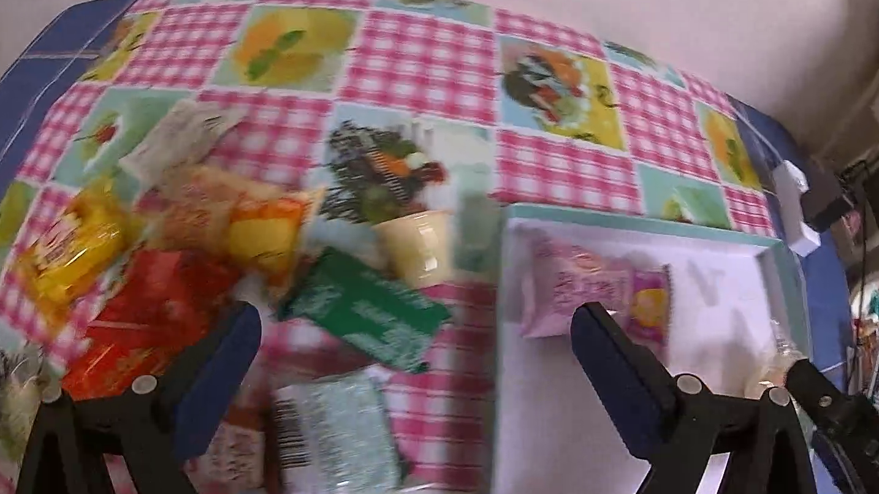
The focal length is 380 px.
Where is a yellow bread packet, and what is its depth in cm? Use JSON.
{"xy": [93, 231], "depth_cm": 15.9}
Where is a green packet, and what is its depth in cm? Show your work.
Position in the image: (392, 323)
Opposite edges: (301, 281), (433, 339)
Apparent span = sqrt((433 - 301)^2 + (339 - 281)^2) = 144 px
True span ≈ 6.9 cm
Depth = focal length * true span / apparent span = 380 * 6.9 / 144 = 18.2 cm
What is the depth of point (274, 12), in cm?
32.0
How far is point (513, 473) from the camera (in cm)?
15.0
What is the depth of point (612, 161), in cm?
27.2
